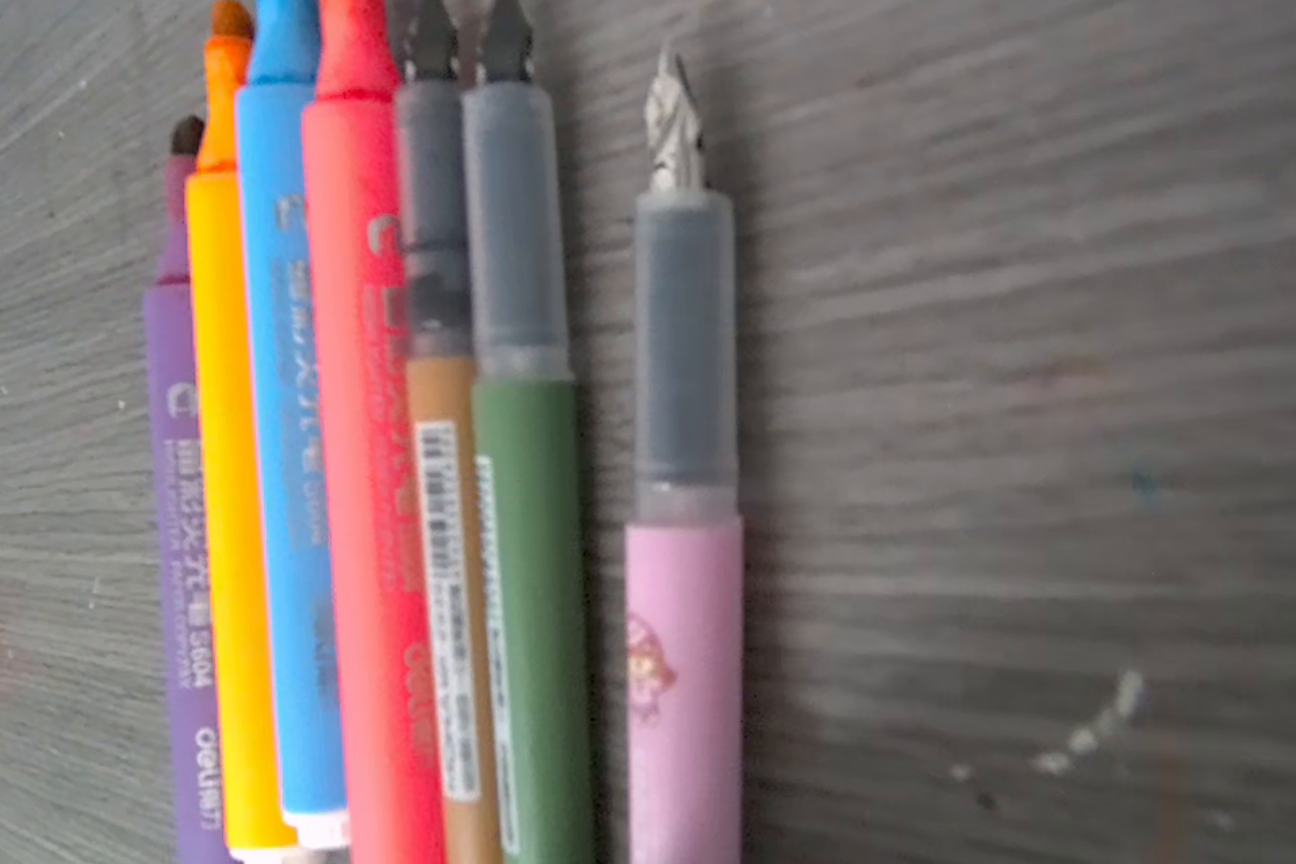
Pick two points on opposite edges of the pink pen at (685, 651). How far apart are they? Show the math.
Real size ~ 1.1 cm
Edges: (628, 651), (740, 651)
Size in the image = 740 - 628 = 112 px
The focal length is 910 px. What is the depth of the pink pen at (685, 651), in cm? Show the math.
Depth = focal length * real size / size in the image = 910 * 1.1 / 112 = 8.9 cm
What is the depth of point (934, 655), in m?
0.08
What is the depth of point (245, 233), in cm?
12.4
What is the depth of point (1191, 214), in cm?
7.0
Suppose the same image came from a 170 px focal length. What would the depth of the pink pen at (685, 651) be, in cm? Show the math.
Depth = focal length * real size / size in the image = 170 * 1.1 / 112 = 1.7 cm
